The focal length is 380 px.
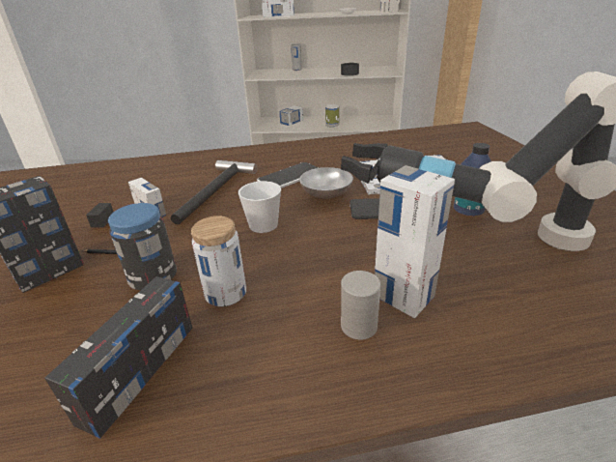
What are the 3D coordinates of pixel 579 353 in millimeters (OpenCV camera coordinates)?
(346, 155, 496)

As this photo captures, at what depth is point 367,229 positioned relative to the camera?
0.76 m

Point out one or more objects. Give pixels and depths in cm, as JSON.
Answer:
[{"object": "box", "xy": [121, 357], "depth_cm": 43.3}, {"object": "cup", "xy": [263, 209], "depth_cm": 72.3}, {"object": "cylinder", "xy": [359, 304], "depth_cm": 49.2}, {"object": "phone", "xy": [288, 175], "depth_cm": 96.6}]

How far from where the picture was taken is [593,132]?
0.57m

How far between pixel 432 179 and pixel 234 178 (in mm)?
614

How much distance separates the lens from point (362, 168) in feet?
1.86

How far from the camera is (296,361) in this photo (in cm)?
50.1

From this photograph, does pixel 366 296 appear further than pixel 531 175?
No

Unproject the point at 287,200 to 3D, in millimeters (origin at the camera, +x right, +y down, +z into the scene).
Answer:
(-48, -70, 871)

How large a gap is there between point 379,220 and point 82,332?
17.91 inches

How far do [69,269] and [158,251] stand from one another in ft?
0.67

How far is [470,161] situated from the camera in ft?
2.43

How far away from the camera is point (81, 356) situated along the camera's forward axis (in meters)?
0.41

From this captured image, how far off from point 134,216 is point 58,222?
0.527 ft

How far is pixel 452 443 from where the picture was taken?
119.8 centimetres

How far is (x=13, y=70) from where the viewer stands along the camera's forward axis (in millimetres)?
1358

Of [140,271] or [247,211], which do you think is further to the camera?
[247,211]

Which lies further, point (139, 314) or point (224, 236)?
point (224, 236)
